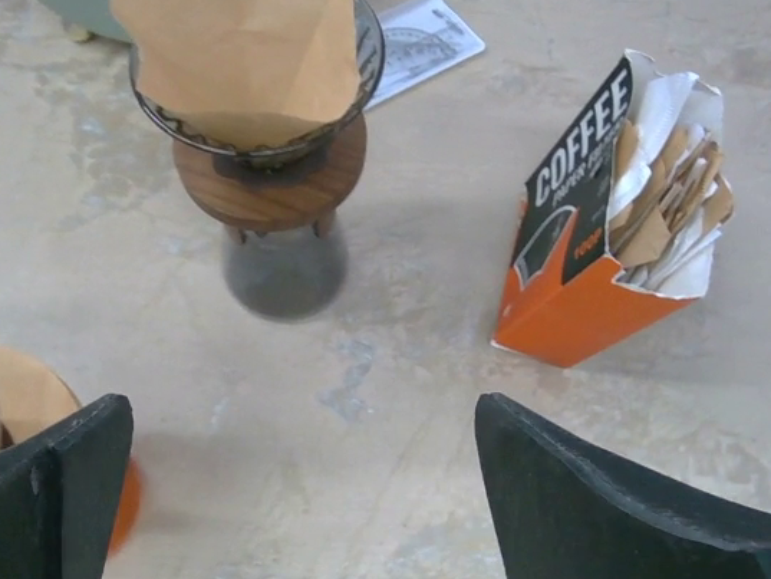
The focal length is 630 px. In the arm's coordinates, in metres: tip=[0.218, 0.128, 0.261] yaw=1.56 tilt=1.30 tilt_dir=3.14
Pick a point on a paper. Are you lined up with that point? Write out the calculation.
Paper: at (244, 48)
Where the gripper would land if it went straight down: (323, 529)
Error right in the image ≈ -0.025 m
Error up in the image ≈ 0.156 m
Image right, in the arm's axes = (cos(yaw), sin(yaw)) = (cos(1.56), sin(1.56)) = (0.011, 1.000)
Image up, in the arm's axes = (-sin(yaw), cos(yaw)) = (-1.000, 0.011)
Move = error right · image right + error up · image up = -0.025 · (0.011, 1.000) + 0.156 · (-1.000, 0.011) = (-0.156, -0.023) m
Goal = tip + move = (0.218, 0.128) + (-0.156, -0.023) = (0.062, 0.105) m
Distance to move = √((-0.156)² + (-0.023)²) = 0.158 m
Lined up (within 0.02 m)? 0.158 ≥ 0.02, so no
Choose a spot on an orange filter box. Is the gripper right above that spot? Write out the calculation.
Orange filter box: at (573, 306)
Where the gripper would land if it went straight down: (323, 529)
Error right in the image ≈ 0.141 m
Error up in the image ≈ 0.108 m
Image right, in the arm's axes = (cos(yaw), sin(yaw)) = (cos(1.56), sin(1.56)) = (0.011, 1.000)
Image up, in the arm's axes = (-sin(yaw), cos(yaw)) = (-1.000, 0.011)
Move = error right · image right + error up · image up = 0.141 · (0.011, 1.000) + 0.108 · (-1.000, 0.011) = (-0.106, 0.142) m
Goal = tip + move = (0.218, 0.128) + (-0.106, 0.142) = (0.112, 0.270) m
Distance to move = √((-0.106)² + 0.142²) = 0.177 m
Lined up (within 0.02 m)? 0.177 ≥ 0.02, so no
